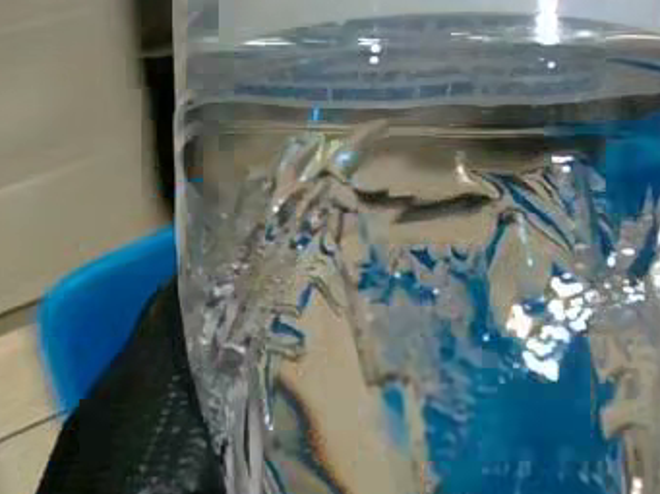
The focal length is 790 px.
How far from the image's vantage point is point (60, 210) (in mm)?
883

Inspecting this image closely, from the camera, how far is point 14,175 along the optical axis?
827 mm

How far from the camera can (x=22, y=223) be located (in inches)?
34.30

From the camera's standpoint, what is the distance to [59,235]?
904 mm

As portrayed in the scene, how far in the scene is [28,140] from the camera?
0.810 metres

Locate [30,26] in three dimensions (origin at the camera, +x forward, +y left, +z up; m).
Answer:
(0.741, 0.283, 0.209)

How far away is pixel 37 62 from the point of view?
0.766 meters

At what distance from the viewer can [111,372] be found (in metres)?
0.072

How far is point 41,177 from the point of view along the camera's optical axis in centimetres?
84.4

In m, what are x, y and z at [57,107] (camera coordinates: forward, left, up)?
(0.803, 0.276, 0.142)
